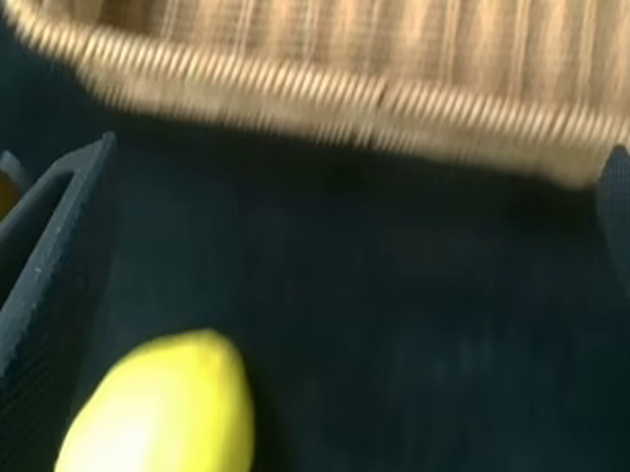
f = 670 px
Estimate how far the point at (612, 341) lies from the point at (579, 52) in the physical scene. [inches] Answer: 4.7 inches
At what distance from the camera does the point at (587, 347) appear, in inches? Answer: 10.5 inches
Of the two, the point at (612, 341) and the point at (481, 113), which is closest to the camera? Answer: the point at (481, 113)
Pick the nearer of the point at (159, 58) and the point at (567, 222). Answer: the point at (159, 58)
Camera-to-point at (522, 48) range, in inches? Answer: 10.8 inches
